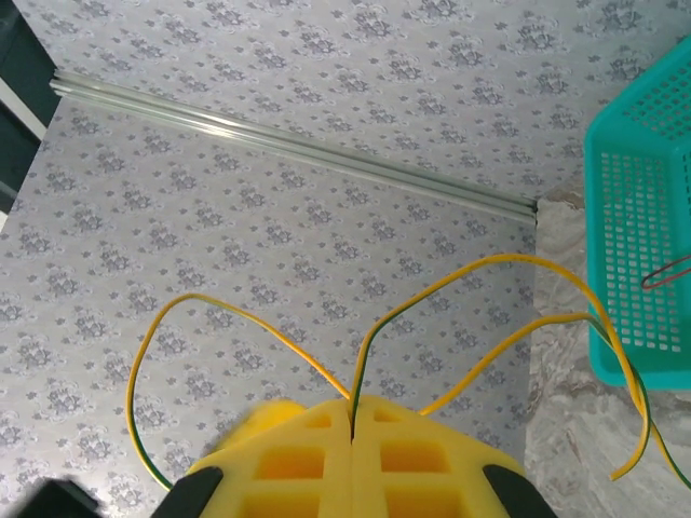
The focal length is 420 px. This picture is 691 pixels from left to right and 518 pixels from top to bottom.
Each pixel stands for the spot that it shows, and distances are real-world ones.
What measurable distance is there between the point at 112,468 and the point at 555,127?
86.5cm

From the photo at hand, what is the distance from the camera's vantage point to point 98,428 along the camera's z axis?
648 millimetres

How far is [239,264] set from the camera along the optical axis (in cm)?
75.7

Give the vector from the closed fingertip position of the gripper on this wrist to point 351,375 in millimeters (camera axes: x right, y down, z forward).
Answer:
(7, 168, 651)

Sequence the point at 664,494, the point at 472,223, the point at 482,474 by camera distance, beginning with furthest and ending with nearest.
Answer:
the point at 472,223, the point at 664,494, the point at 482,474

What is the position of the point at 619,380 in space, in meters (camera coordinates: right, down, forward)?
(0.278, 0.124, 0.426)

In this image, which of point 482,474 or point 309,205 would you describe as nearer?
point 482,474

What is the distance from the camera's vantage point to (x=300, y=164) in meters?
0.832

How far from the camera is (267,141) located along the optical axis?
81.0 cm

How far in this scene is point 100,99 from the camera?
76.4 centimetres

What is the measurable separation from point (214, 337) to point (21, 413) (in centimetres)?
30.0

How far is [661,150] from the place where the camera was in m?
0.545

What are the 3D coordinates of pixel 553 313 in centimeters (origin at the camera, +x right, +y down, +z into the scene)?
(35.1, 9.2, 71.3)

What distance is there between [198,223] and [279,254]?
15.5cm

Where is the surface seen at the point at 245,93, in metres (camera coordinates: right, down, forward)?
(-0.174, -0.286, 0.721)

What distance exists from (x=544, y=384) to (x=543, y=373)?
1.8 cm

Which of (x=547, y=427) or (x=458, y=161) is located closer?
(x=547, y=427)

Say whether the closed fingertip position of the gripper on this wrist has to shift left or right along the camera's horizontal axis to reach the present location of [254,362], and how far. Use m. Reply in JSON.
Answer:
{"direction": "left", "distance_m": 0.159}

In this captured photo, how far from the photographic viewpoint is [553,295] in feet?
2.381

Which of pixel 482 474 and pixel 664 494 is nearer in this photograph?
pixel 482 474

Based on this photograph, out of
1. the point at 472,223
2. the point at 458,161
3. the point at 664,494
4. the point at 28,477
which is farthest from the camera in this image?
the point at 472,223

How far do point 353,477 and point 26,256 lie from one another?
0.825 meters

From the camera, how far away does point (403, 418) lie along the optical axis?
8.0 cm

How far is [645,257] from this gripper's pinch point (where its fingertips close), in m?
0.543

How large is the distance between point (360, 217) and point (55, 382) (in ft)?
1.907

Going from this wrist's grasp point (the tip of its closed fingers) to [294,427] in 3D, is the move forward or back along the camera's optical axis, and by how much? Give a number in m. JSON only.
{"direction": "back", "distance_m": 0.017}

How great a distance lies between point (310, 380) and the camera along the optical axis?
2.389ft
